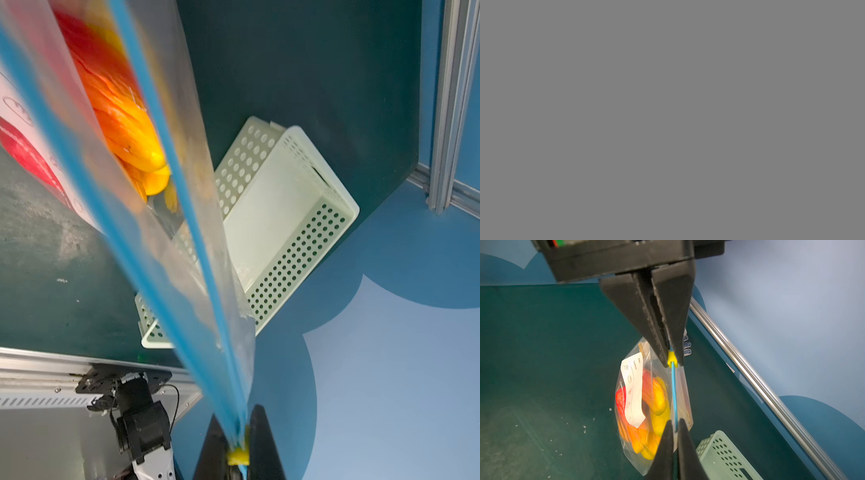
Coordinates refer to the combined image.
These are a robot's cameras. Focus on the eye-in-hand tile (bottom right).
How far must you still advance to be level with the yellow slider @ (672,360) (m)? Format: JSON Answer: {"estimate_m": 0.039}
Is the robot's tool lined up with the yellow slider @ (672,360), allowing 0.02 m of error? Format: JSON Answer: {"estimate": false}
